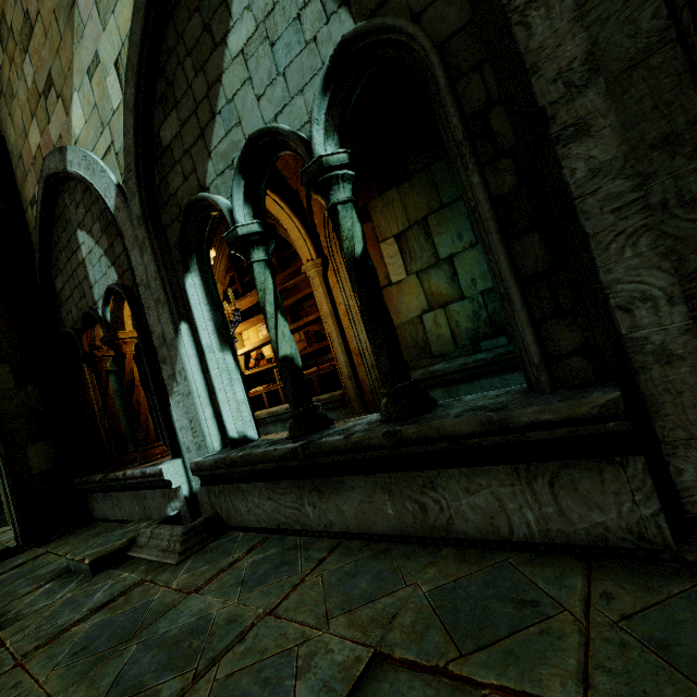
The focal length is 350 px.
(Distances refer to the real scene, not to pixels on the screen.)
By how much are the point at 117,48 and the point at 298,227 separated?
311cm

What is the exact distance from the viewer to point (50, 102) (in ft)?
16.5

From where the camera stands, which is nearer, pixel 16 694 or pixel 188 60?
pixel 16 694

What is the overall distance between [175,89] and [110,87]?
130 cm

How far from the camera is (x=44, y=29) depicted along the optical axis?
4.81 meters

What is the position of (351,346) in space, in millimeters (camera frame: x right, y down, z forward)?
(50, -30, 6344)

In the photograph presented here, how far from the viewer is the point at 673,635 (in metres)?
1.21

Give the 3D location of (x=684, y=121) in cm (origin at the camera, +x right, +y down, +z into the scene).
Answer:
(131, -89, 136)

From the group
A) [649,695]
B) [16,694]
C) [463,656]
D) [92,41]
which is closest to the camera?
[649,695]

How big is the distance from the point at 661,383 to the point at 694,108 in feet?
3.58

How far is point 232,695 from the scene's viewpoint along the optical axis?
4.95 ft

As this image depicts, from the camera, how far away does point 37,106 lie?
17.4 ft

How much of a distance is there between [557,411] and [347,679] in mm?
1413

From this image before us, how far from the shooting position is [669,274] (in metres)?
1.45

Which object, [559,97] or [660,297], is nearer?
[660,297]

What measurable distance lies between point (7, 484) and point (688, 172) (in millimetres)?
8443

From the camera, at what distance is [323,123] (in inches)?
94.5

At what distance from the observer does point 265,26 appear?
266 centimetres

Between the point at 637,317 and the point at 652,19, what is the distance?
3.85 ft

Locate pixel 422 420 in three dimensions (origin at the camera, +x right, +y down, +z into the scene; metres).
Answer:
(0.43, 0.43, 2.06)

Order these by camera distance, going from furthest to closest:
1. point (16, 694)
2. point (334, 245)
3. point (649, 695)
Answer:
point (334, 245) > point (16, 694) > point (649, 695)

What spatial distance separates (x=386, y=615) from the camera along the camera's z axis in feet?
5.62

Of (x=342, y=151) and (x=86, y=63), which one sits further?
(x=86, y=63)
